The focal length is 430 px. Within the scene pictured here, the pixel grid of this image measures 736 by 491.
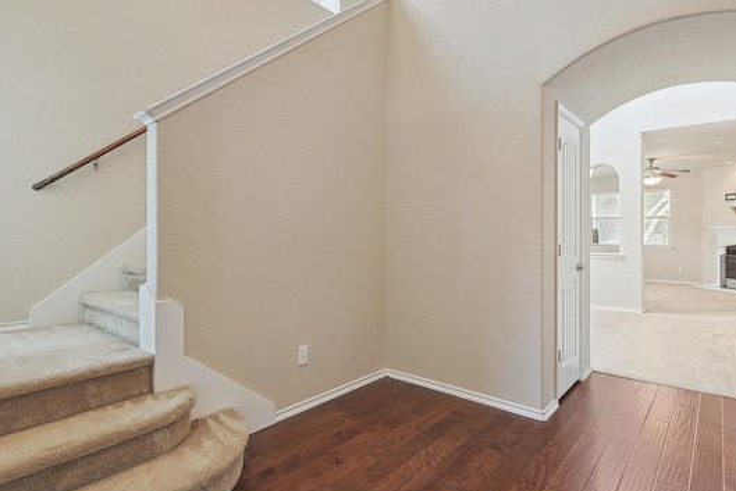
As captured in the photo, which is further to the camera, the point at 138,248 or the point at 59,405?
the point at 138,248

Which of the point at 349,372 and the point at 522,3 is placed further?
the point at 349,372

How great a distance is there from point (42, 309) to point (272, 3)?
3140 millimetres

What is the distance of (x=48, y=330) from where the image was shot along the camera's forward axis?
2.56m

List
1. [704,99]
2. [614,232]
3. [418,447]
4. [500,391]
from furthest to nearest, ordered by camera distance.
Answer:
[614,232], [704,99], [500,391], [418,447]

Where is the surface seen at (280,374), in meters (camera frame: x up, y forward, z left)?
(-0.77, 2.58, 0.52)

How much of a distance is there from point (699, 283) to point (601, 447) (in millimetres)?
9316

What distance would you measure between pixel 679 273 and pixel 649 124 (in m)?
5.28

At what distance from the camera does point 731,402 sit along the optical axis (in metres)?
2.91

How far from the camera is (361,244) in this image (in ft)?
10.1

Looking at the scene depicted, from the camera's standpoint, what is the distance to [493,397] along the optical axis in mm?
2811

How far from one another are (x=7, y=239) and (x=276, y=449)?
205 centimetres

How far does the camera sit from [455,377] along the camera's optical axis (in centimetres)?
299

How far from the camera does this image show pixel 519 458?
7.16 ft

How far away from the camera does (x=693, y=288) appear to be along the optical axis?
28.9ft

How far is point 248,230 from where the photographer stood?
2388 millimetres

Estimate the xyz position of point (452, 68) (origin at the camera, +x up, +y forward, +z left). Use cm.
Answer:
(122, 291, -59)

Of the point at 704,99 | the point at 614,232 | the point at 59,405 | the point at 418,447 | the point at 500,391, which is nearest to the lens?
the point at 59,405

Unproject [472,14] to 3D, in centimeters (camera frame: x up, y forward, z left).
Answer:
(154, 280, -70)

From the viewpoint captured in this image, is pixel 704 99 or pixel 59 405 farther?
pixel 704 99

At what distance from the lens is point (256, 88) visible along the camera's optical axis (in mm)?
2384

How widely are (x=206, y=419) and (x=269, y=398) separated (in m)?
0.43

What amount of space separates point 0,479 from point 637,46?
11.4 ft
